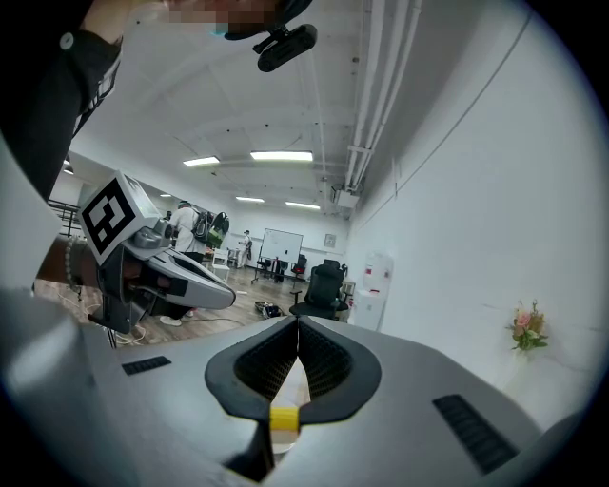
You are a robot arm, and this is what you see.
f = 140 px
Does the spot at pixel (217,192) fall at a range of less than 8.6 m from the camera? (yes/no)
yes

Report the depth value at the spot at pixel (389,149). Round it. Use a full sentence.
From the look of it, the spot at pixel (389,149) is 1.9 m from the camera.

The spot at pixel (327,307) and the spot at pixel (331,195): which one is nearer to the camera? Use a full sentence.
Checking the spot at pixel (327,307) against the spot at pixel (331,195), the one with less depth is the spot at pixel (327,307).

